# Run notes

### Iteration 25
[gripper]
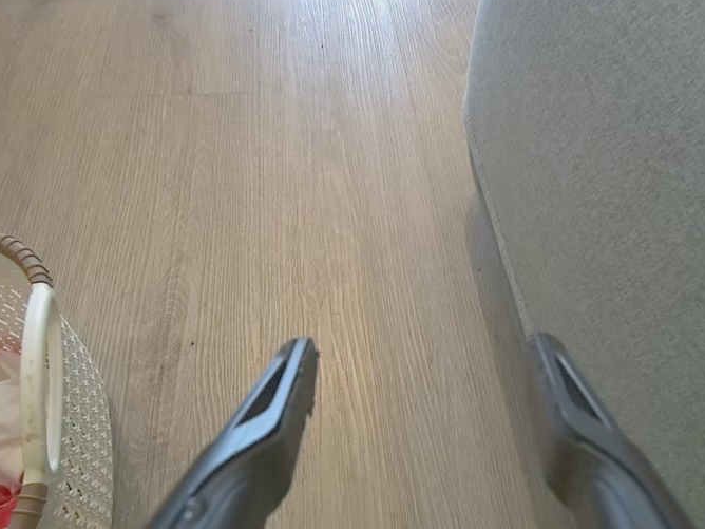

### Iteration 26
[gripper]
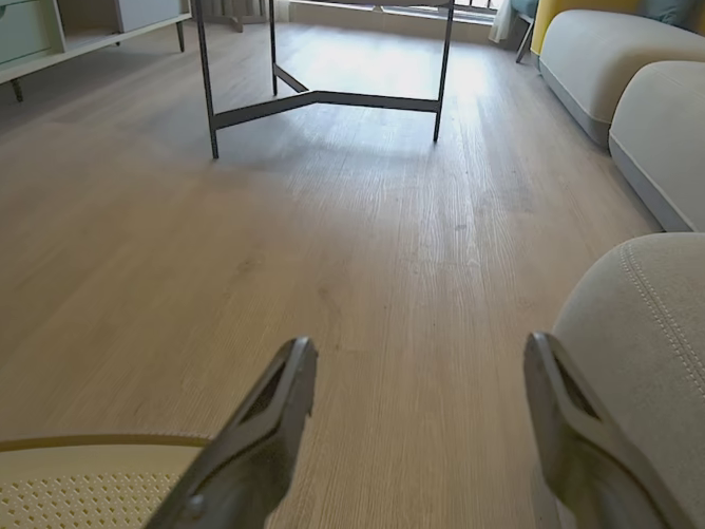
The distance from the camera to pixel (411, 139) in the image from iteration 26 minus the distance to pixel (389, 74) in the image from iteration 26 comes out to -29 inches.
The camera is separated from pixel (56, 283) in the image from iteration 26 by 39 inches.
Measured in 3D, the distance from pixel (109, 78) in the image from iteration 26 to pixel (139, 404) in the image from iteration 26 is 73 inches.
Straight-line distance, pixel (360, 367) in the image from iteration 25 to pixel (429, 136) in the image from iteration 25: 11 inches.
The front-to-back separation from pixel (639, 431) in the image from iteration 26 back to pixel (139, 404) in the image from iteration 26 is 16 inches.
